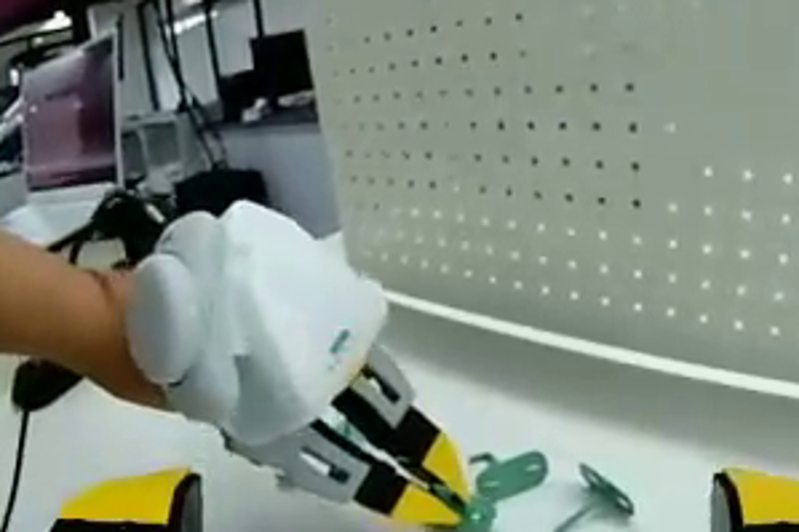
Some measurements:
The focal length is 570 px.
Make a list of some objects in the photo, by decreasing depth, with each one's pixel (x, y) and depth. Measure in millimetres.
- computer monitor: [281, 60]; 2837 mm
- computer monitor: [239, 92]; 2793 mm
- computer monitor: [70, 121]; 740 mm
- green plastic hook: [498, 479]; 292 mm

